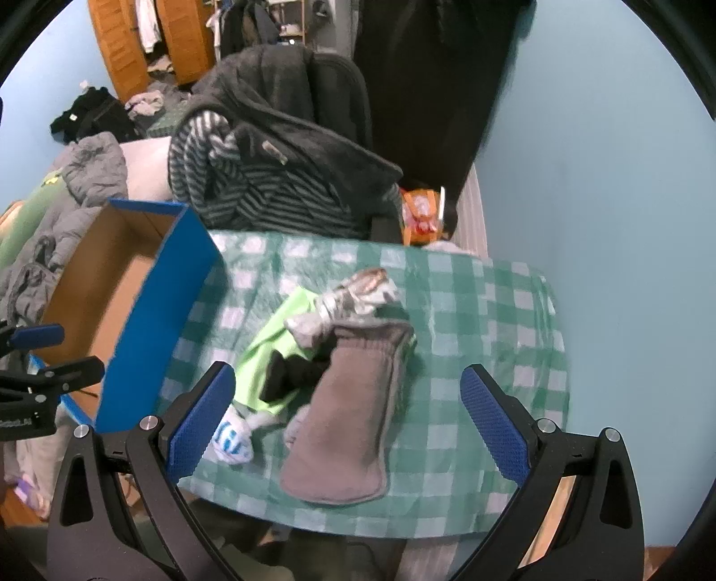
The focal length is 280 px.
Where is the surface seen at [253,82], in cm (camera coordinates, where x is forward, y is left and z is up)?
(41.9, 18.7, 41.9)

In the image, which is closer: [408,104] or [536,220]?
[536,220]

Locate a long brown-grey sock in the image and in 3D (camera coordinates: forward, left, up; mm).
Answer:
[353, 415], at (229, -6, -114)

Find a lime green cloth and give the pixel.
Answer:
(269, 349)

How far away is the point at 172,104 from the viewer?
1462 millimetres

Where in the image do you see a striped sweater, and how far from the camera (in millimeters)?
[269, 174], 558 millimeters

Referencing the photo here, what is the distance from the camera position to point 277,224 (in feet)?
2.010

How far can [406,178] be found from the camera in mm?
1080

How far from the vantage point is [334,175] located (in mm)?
474

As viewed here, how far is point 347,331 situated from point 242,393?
156 millimetres

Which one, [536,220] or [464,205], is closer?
[536,220]

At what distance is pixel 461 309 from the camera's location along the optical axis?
1.147ft

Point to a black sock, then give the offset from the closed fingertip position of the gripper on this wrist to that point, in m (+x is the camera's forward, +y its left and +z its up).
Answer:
(290,372), offset (0.146, 0.060, -0.051)

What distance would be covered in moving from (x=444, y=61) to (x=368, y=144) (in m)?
0.544

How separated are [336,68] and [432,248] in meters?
0.566

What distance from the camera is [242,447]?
236 mm

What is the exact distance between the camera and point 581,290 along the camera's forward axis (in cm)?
30.0

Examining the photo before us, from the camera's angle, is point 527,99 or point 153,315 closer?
point 153,315

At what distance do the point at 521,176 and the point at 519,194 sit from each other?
0.045 m

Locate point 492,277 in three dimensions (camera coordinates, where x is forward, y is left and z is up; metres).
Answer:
(0.372, -0.218, 0.017)

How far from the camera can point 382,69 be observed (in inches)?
27.20
